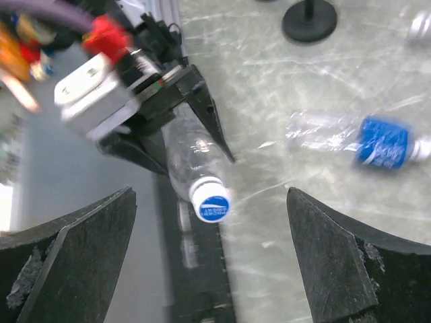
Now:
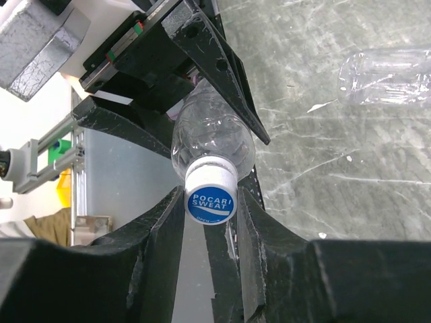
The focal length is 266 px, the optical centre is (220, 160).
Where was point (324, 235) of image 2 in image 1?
[266, 244]
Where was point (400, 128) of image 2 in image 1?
[320, 168]
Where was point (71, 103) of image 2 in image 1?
[1, 105]
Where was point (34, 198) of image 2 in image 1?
out of view
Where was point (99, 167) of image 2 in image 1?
[36, 178]
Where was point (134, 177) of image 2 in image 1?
[83, 190]
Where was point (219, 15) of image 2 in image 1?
[186, 57]
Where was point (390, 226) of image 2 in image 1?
hidden
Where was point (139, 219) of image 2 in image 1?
on the gripper
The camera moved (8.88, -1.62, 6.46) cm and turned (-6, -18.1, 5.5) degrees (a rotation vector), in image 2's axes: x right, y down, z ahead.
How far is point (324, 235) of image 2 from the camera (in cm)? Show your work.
Match in image 1: (266, 244)
Lens distortion: small
With the camera's turn undone = (266, 244) rotated by (6, 18.1, -5.5) degrees = (366, 213)
Shift in x = 366 - 324 = 42 px
Pixels from centre = 366 - 220 = 146 px
Depth = (focal length · move right - pixels from centre · move ahead) / shift = (266 · 8.88 - 146 · 6.46) / 42 = (2362.08 - 943.16) / 42 = 1418.92 / 42 = 33.8 cm
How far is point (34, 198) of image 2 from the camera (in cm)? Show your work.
Match in image 1: out of view, so can't triangulate
Depth by eye ≈ 112.1 cm
